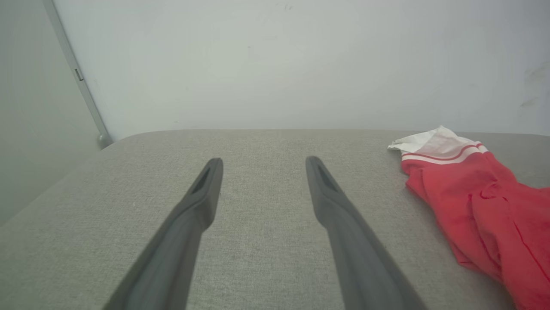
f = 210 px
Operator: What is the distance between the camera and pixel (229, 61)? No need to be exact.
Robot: 62 centimetres
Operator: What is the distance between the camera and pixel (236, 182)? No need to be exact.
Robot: 31 centimetres
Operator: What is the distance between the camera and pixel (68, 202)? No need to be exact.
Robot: 29 centimetres
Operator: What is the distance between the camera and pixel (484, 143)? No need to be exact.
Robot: 41 centimetres
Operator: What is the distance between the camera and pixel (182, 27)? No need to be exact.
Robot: 58 centimetres
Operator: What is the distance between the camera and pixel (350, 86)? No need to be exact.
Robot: 63 centimetres
